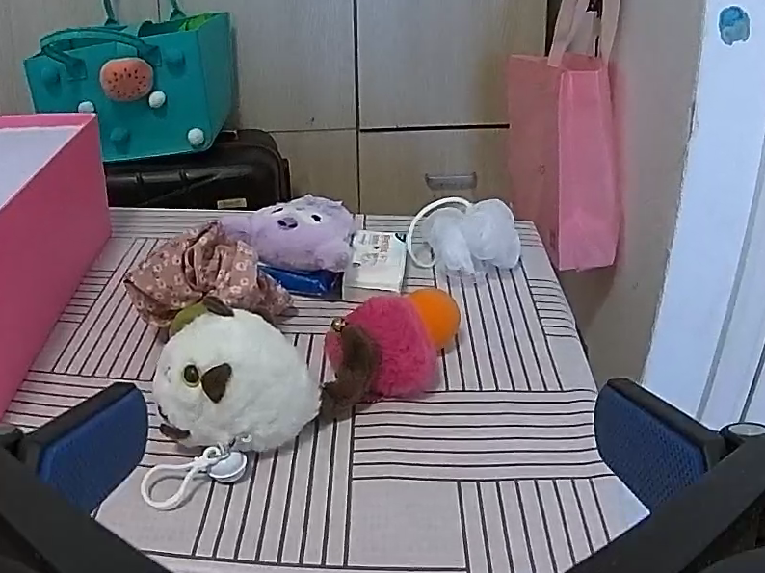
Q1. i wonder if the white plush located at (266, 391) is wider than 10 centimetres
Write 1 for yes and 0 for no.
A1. 0

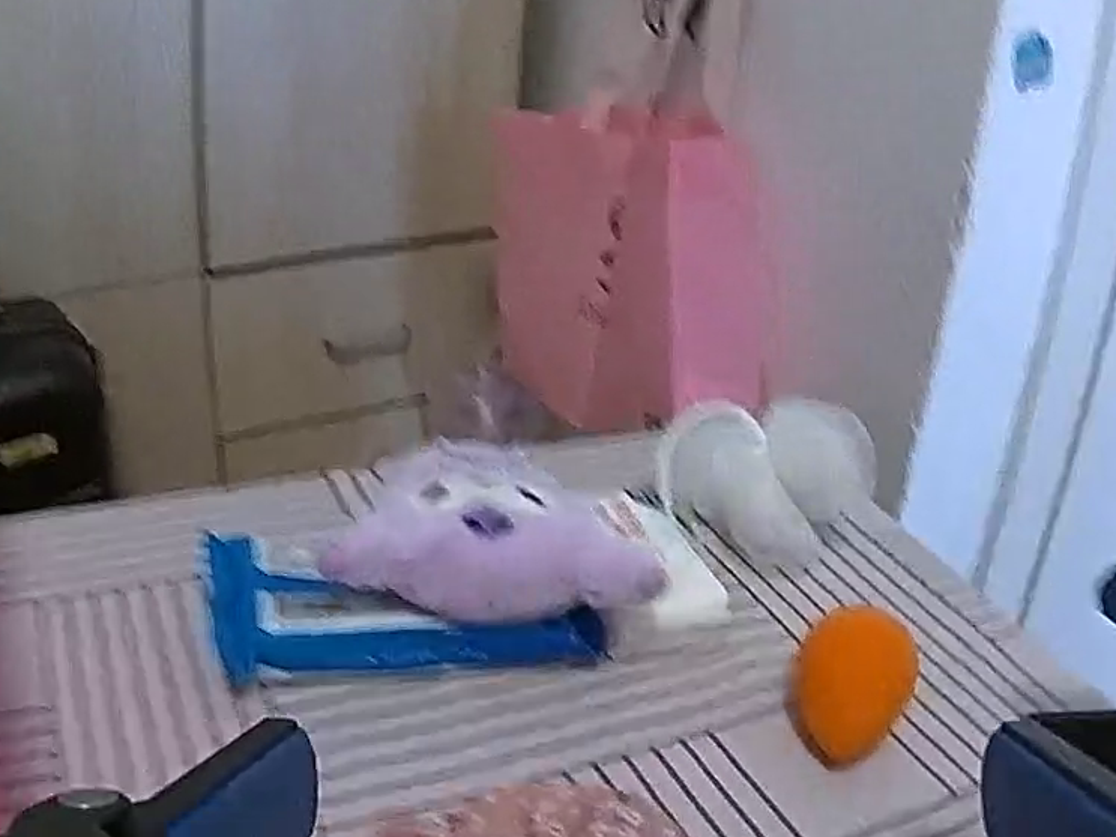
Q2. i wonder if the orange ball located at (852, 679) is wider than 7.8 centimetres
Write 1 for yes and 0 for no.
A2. 0

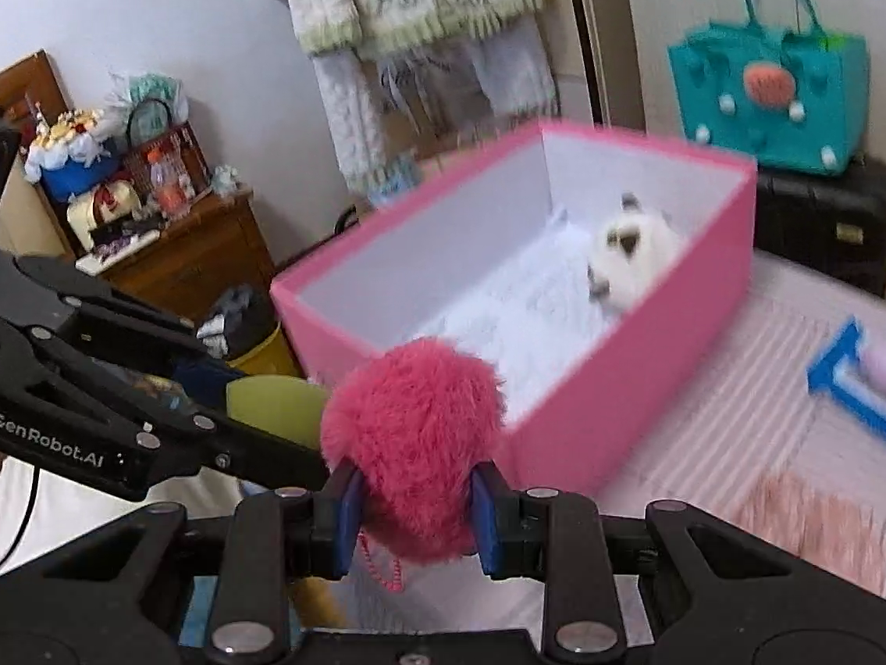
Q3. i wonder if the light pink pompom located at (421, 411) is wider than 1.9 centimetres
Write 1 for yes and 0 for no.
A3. 1

